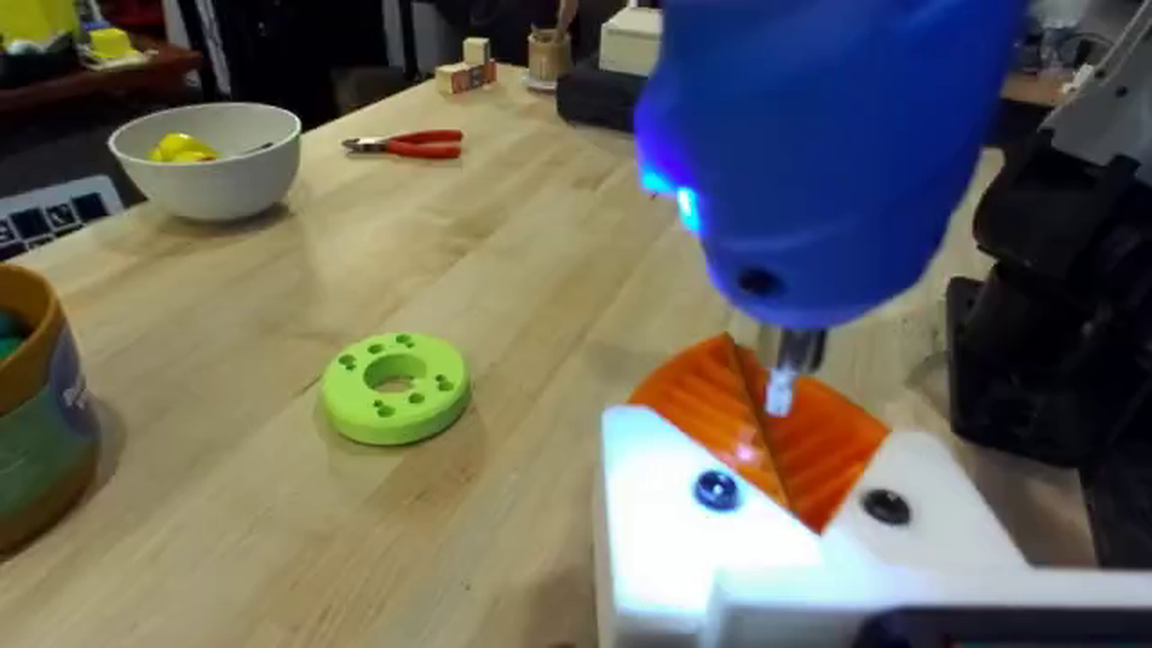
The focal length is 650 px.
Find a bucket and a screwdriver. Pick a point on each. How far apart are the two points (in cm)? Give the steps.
Bucket: at (36, 423), depth: about 30.1 cm
Screwdriver: at (819, 152), depth: about 7.8 cm
Gap across the image: about 28.2 cm
Depth gap = 30.1 - 7.8 = 22.3 cm
Distance = sqrt(gap across the image^2 + depth gap^2) = sqrt(28.2^2 + 22.3^2) = 36.0 cm
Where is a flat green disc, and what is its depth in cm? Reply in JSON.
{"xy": [398, 386], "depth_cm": 42.0}
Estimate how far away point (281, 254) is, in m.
0.553
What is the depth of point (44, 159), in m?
1.307
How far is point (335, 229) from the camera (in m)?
0.592
